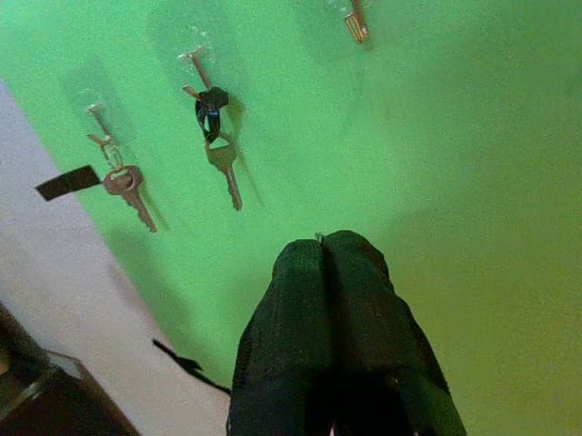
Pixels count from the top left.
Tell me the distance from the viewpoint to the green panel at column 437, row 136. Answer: Roughly 6.0 inches from the viewpoint.
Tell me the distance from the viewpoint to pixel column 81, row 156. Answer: Roughly 11.1 inches from the viewpoint.
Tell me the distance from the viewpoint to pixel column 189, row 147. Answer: Roughly 8.8 inches from the viewpoint.
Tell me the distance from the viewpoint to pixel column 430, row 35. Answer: Roughly 5.2 inches from the viewpoint.
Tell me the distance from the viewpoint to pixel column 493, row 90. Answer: Roughly 5.2 inches from the viewpoint.
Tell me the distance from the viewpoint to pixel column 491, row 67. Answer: Roughly 5.1 inches from the viewpoint.
